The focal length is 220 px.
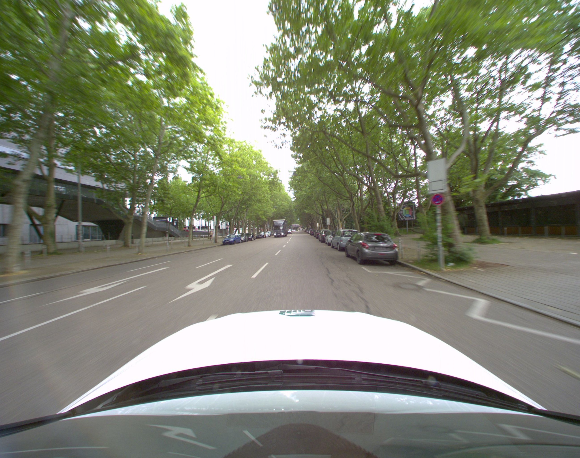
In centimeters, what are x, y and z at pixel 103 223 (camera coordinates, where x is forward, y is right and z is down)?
(3333, -2924, -56)

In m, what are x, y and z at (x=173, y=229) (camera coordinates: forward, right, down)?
(43.08, -24.01, 0.36)

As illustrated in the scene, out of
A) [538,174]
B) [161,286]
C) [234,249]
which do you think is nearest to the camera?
[161,286]

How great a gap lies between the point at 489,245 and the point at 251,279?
50.1 feet

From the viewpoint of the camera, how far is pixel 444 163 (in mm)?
7854

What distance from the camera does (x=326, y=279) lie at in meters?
6.50

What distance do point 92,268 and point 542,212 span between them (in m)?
33.2

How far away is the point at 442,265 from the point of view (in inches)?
299

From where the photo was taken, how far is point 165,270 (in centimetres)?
916

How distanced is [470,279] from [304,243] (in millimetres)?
18629

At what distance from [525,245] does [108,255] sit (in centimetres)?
2750

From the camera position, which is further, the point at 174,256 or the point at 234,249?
the point at 234,249

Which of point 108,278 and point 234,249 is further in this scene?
point 234,249

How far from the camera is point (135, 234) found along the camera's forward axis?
36.0 m

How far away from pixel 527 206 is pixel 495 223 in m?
5.21

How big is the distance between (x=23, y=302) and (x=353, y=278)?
8435 mm

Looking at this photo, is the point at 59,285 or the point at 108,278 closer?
the point at 59,285

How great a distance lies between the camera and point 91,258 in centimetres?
1469

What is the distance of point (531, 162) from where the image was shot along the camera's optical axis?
26.9 meters

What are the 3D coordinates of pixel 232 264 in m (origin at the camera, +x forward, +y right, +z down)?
(9.65, -2.72, 1.62)

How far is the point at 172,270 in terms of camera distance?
29.4 feet

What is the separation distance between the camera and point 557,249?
1042 centimetres

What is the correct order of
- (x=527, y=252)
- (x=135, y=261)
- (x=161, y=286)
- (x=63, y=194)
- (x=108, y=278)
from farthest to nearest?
(x=63, y=194), (x=135, y=261), (x=527, y=252), (x=108, y=278), (x=161, y=286)
